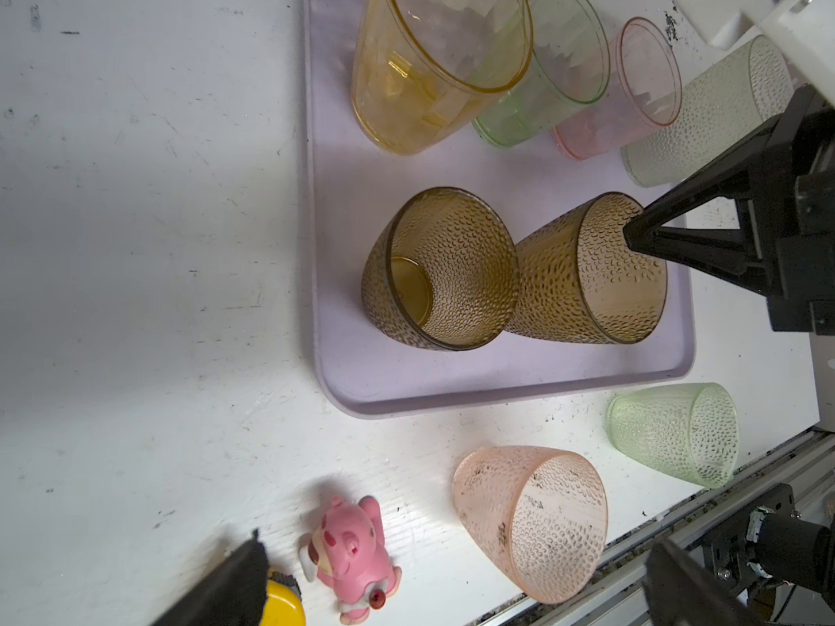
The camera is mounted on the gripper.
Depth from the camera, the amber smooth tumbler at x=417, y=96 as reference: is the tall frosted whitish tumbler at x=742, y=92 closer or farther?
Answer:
farther
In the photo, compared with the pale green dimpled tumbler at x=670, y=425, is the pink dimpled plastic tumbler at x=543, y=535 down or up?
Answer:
down
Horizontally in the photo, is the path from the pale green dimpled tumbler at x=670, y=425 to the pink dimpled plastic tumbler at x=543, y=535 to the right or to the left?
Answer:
left
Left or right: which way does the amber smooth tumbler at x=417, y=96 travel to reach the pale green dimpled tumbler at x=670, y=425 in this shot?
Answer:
right
